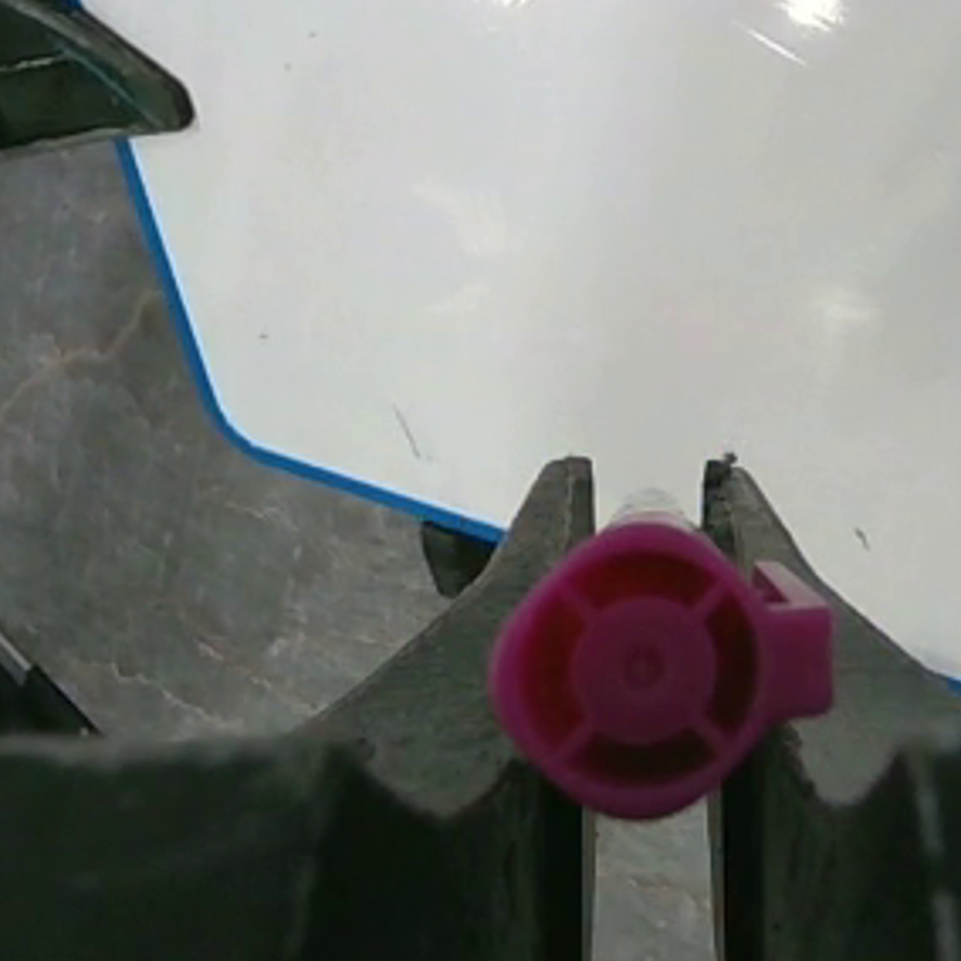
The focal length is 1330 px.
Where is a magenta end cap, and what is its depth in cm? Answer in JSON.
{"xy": [644, 668], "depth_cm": 7.7}
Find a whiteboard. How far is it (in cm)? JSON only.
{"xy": [664, 120], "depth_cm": 27.2}
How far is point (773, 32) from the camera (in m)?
0.25
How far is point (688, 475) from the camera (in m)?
0.33
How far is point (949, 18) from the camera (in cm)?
22.7
